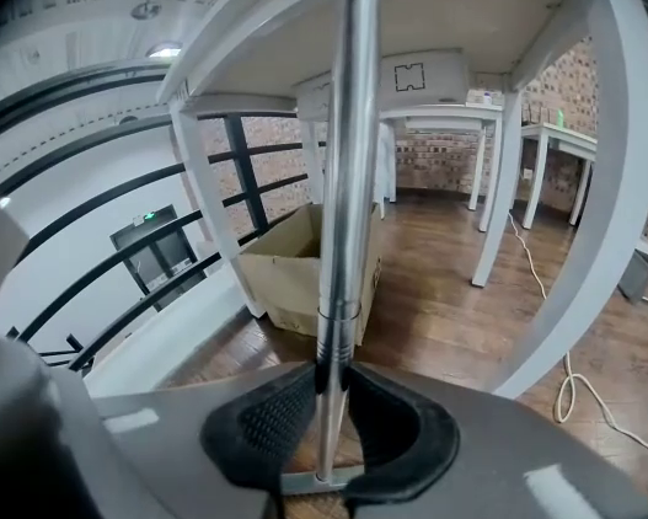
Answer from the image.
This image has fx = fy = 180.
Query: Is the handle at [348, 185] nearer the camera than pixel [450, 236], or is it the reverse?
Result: the handle at [348, 185]
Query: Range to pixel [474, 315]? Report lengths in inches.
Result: about 19.1 inches
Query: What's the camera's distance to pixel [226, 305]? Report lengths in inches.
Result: about 26.8 inches
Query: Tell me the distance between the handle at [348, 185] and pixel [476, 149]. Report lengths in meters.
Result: about 2.007 meters
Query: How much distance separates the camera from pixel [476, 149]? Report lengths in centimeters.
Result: about 122.3 centimeters
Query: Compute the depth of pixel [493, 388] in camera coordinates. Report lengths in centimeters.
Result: about 28.8 centimeters
